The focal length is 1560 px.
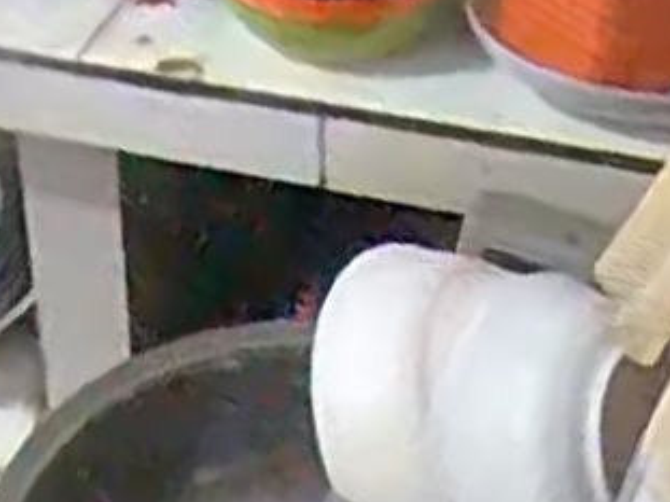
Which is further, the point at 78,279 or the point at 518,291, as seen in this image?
the point at 78,279

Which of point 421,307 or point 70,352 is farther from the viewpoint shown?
point 70,352

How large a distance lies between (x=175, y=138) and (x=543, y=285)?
28.7 centimetres

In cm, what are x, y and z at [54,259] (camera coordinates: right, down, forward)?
(-19.6, 0.6, 109.1)

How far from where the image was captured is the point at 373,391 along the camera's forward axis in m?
0.714

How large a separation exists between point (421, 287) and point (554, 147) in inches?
5.46

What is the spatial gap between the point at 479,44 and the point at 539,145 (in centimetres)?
6.9

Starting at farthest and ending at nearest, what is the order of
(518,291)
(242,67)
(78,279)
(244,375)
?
(78,279)
(242,67)
(244,375)
(518,291)

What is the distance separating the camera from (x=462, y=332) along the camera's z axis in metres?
0.713

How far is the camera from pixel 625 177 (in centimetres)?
80.1

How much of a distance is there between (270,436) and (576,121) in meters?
0.226

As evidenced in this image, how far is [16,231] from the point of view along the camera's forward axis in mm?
1103

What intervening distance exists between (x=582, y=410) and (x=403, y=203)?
9.21 inches

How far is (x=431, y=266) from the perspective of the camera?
0.734 meters

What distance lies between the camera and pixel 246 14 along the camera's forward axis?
0.882 meters

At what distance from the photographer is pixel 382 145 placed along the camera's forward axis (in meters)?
0.860

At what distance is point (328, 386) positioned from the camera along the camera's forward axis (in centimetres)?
71.3

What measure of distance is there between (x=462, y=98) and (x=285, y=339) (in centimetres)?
16.3

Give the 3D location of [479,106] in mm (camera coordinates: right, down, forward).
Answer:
(77, -77, 832)

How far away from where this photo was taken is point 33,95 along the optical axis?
3.028ft

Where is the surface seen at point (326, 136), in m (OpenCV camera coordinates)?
(-0.005, -0.064, 0.877)

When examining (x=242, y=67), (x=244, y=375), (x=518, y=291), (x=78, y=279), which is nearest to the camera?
(x=518, y=291)

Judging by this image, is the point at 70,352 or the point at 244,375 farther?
the point at 70,352
